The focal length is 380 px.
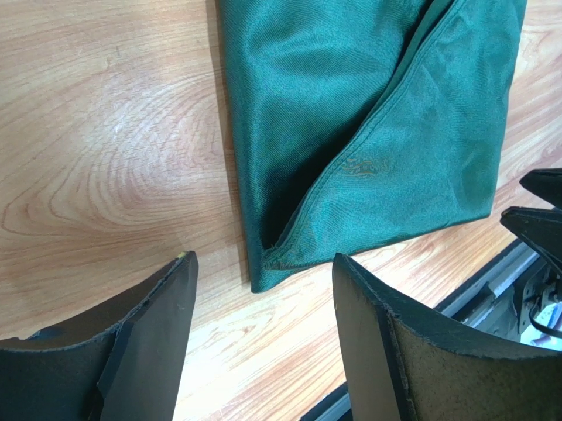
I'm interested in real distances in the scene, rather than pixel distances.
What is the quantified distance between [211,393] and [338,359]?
92 millimetres

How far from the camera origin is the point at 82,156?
12.3cm

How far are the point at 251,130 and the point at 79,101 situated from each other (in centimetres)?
6.4

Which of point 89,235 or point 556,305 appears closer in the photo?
point 89,235

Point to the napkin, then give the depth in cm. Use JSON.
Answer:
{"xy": [379, 114], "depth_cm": 19.6}

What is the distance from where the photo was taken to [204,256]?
0.161m

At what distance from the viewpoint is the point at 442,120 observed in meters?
0.241

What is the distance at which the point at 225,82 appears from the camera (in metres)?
0.151

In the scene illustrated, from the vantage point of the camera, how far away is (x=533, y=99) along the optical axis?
341 millimetres

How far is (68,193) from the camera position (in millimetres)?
122

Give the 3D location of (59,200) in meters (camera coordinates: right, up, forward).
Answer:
(-0.073, 0.003, 0.121)

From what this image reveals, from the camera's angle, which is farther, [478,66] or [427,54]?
[478,66]

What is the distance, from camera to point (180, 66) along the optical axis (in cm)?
13.8

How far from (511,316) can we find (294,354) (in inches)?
12.50

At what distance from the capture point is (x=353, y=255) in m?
0.221

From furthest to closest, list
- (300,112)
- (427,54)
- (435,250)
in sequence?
1. (435,250)
2. (427,54)
3. (300,112)

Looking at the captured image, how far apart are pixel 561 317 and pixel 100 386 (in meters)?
0.577

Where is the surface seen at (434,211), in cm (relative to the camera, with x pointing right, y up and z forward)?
(10.1, -0.1, 25.5)
